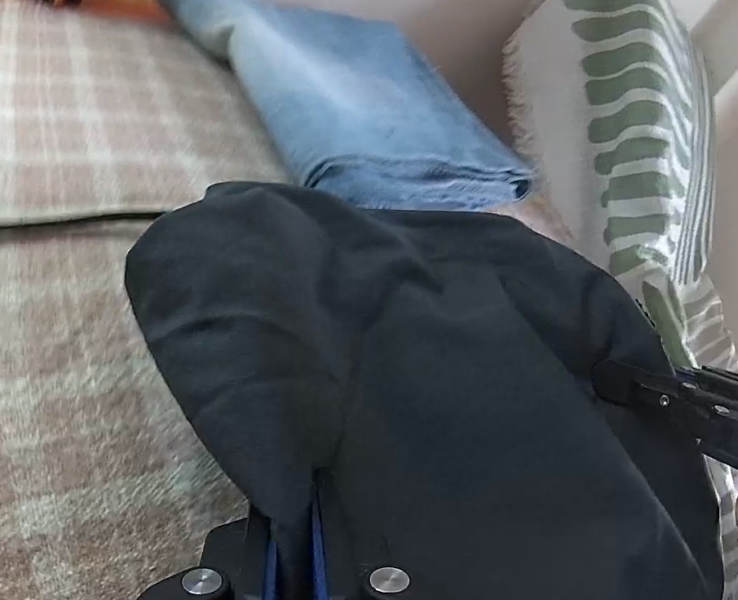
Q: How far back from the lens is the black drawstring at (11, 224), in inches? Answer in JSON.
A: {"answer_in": 6.2}
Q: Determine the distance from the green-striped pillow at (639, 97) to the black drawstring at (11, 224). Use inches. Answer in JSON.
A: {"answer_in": 25.5}
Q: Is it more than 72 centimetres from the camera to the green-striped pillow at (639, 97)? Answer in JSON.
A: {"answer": false}
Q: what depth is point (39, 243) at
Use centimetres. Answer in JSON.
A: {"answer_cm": 15.9}
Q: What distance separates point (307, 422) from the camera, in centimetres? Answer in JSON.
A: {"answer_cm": 11.9}
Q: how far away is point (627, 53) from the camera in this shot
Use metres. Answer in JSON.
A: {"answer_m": 0.528}
